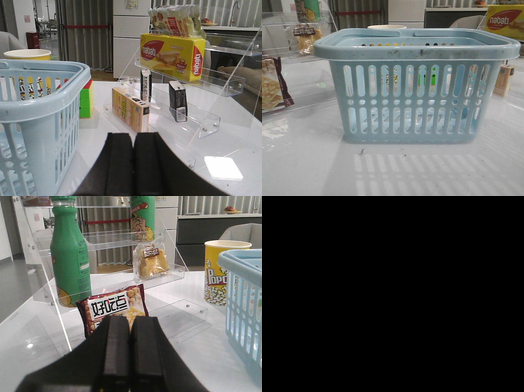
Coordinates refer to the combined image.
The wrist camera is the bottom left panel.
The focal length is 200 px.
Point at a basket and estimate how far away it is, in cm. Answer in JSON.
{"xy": [245, 298], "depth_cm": 34.2}
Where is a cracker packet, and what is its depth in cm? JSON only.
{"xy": [115, 311], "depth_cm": 37.1}
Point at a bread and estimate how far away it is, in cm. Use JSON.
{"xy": [151, 258], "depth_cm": 49.8}
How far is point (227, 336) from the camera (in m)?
0.429
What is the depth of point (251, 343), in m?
0.340
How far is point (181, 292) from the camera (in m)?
0.695
